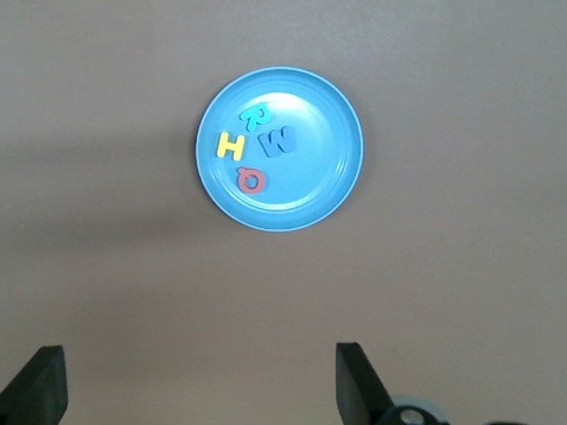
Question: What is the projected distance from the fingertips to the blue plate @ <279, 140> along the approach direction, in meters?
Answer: It's 0.401 meters.

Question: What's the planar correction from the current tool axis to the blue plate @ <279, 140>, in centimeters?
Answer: Move the gripper 7.1 centimeters right and 6.5 centimeters up.

